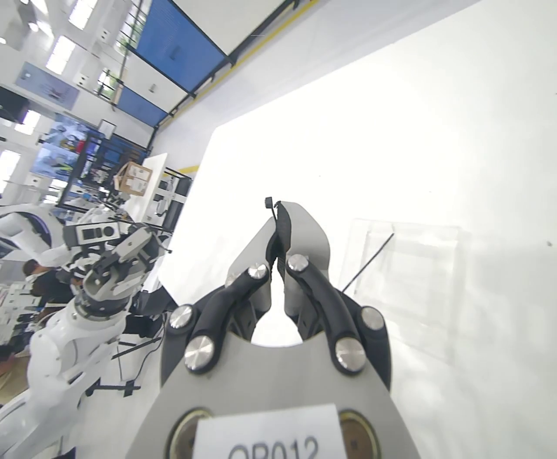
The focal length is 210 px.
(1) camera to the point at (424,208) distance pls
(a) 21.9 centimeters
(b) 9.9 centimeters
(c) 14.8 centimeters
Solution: a
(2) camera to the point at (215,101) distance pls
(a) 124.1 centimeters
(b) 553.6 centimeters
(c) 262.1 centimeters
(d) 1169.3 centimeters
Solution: c
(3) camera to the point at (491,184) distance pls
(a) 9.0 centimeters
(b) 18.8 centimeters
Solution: b
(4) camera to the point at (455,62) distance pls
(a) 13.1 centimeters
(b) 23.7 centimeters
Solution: b
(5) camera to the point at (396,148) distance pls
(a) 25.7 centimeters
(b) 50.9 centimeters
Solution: a
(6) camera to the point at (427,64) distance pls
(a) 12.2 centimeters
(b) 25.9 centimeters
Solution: b
